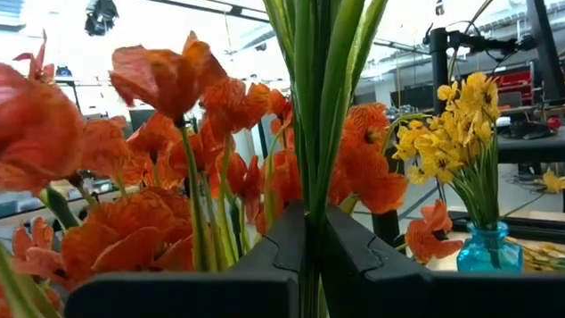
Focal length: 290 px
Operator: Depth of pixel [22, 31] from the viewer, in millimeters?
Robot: 3131
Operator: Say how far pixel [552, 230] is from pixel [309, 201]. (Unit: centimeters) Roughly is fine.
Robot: 70
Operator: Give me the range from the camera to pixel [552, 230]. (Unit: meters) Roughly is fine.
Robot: 0.55
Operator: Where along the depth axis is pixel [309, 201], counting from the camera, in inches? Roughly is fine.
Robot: 4
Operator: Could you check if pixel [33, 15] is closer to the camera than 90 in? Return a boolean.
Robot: false
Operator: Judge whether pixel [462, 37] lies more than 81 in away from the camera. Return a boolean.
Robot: false
